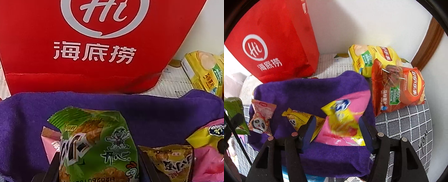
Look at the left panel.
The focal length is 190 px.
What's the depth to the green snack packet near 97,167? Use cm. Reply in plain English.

Looking through the camera, the green snack packet near 97,167 is about 8.9 cm away.

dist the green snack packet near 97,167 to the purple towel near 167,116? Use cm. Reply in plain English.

The Euclidean distance from the green snack packet near 97,167 to the purple towel near 167,116 measures 21.7 cm.

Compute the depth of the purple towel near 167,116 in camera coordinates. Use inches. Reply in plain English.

The purple towel near 167,116 has a depth from the camera of 11.2 in.

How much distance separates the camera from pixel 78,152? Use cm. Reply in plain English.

Pixel 78,152 sits 8.9 cm from the camera.

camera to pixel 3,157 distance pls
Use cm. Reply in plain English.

The distance between the lens and pixel 3,157 is 16.9 cm.

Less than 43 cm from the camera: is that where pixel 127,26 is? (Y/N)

Y

